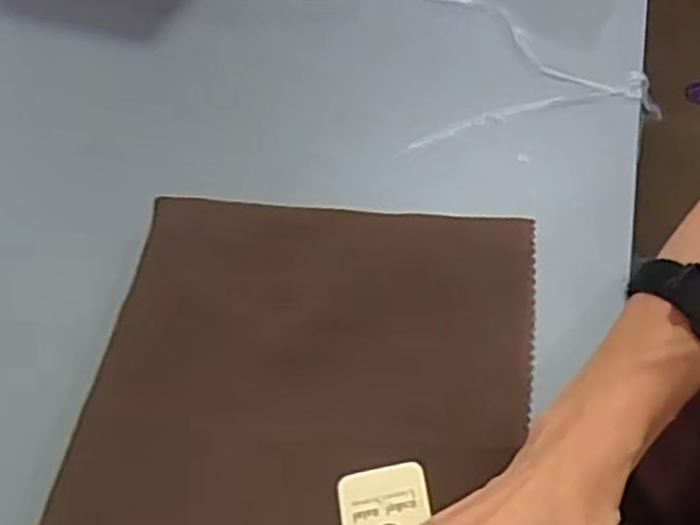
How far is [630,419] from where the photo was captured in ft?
1.03

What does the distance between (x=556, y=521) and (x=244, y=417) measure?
0.17m

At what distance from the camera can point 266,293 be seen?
0.44 meters

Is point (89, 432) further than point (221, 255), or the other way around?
point (221, 255)

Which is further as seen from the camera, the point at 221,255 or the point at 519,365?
the point at 221,255

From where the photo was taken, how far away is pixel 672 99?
2.975ft

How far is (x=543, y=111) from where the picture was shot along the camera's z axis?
510 millimetres

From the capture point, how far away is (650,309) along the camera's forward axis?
33.7 centimetres

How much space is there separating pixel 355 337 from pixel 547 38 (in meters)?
0.28

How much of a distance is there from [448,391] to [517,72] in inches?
10.22

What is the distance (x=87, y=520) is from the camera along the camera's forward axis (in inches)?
14.92

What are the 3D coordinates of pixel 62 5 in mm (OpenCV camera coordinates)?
(-206, -194, 624)

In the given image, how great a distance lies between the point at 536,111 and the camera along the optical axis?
1.675 ft

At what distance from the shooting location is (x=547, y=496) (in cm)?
30.3

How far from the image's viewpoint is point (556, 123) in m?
0.51

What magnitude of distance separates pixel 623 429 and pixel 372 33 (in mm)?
375

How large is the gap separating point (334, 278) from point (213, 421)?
0.319ft

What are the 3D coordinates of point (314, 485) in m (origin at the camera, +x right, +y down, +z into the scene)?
(-0.013, 0.106, 0.380)

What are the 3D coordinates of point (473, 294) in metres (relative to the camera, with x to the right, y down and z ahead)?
(0.071, 0.018, 0.419)

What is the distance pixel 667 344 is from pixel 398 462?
0.469 feet
